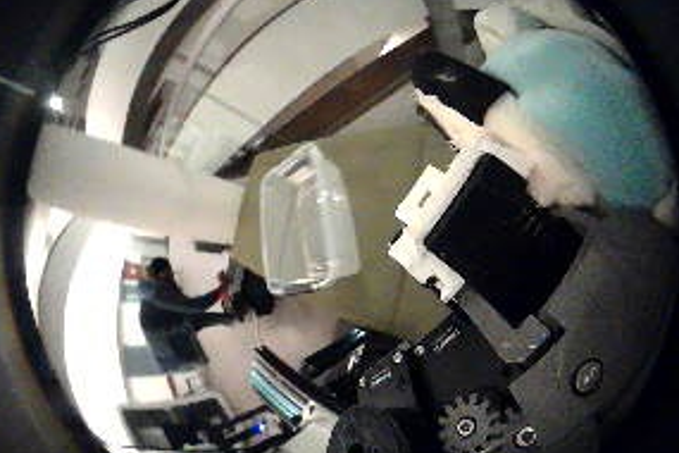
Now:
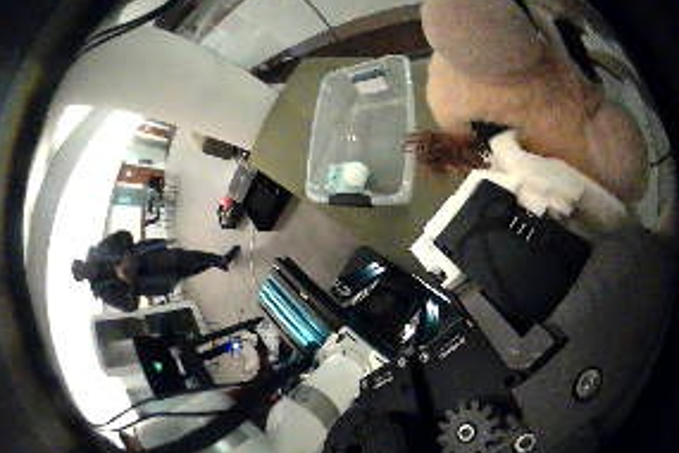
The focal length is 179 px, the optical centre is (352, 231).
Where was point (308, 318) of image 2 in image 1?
[289, 396]
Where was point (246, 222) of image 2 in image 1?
[249, 312]
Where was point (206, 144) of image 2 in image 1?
[196, 244]
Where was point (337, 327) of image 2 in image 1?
[307, 401]
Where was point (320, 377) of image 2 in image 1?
[294, 442]
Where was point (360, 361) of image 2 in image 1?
[328, 425]
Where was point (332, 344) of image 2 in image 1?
[308, 415]
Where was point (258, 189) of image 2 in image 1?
[250, 279]
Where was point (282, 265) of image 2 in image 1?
[258, 355]
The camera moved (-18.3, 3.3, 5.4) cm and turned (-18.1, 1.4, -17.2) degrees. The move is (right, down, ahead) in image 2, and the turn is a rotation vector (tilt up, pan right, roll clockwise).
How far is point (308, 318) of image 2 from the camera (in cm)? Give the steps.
In image 1: (289, 396)
Lens distortion: too large to triangulate
Depth ≈ 40.0 cm
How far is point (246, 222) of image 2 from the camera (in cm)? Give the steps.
In image 1: (249, 312)
Lens distortion: too large to triangulate
Depth ≈ 171.7 cm
